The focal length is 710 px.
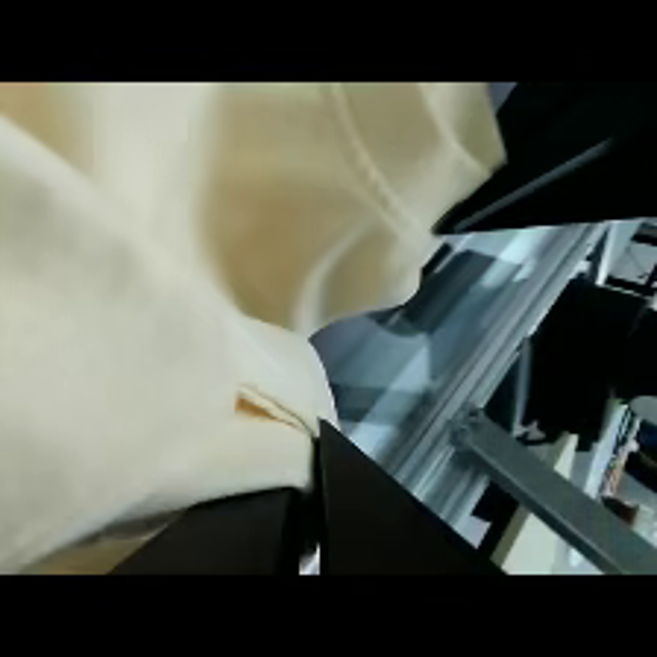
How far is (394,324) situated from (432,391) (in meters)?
0.110

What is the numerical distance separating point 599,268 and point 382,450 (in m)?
0.415

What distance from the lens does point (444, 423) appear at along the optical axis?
53.1 cm

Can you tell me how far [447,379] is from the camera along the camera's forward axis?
0.533 m

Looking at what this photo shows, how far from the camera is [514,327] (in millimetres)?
594

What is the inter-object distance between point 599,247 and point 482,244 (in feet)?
0.980

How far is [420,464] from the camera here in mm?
514

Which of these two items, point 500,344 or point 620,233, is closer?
point 500,344

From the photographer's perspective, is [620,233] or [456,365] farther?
[620,233]

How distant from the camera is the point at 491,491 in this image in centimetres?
70.0

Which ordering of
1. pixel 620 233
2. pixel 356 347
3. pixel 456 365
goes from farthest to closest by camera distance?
pixel 620 233, pixel 456 365, pixel 356 347

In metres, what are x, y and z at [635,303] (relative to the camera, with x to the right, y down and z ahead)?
(0.285, -0.031, 0.611)

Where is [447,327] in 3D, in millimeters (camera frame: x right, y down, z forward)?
(98, -9, 489)

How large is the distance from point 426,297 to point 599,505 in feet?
0.598

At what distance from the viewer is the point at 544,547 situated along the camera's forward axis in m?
0.870

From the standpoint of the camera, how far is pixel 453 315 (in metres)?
0.492

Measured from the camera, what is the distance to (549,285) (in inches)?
24.76

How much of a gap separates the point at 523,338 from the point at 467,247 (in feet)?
0.505

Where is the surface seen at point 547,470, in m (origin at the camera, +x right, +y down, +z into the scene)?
(0.169, 0.092, 0.493)

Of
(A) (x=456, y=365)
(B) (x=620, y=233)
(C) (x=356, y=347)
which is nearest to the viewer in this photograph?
(C) (x=356, y=347)

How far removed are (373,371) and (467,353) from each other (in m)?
0.160

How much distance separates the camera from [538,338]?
2.052ft
